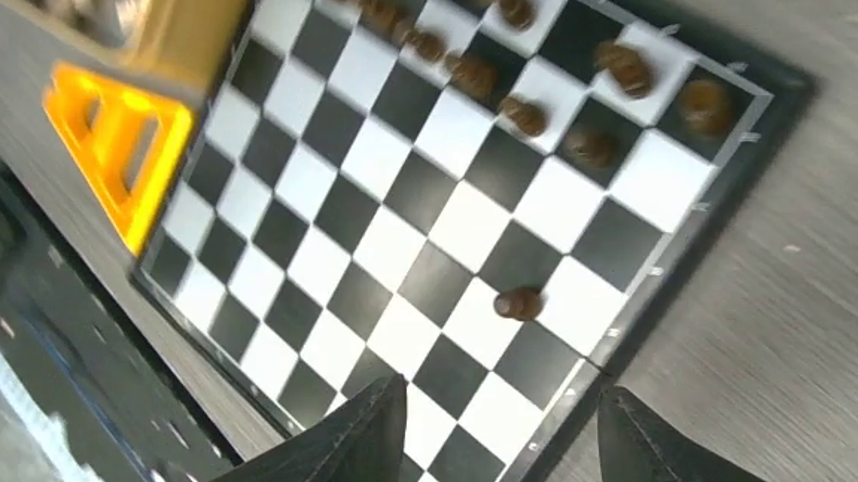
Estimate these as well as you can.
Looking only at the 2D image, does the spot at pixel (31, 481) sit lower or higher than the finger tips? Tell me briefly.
In the 2D image, the spot at pixel (31, 481) appears lower than the finger tips.

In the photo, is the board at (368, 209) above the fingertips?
Yes.

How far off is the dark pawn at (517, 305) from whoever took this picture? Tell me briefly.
Depth: 11.4 in.

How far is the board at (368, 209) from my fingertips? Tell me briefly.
Estimated at 7.9 in.

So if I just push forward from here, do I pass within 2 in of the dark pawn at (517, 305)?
no

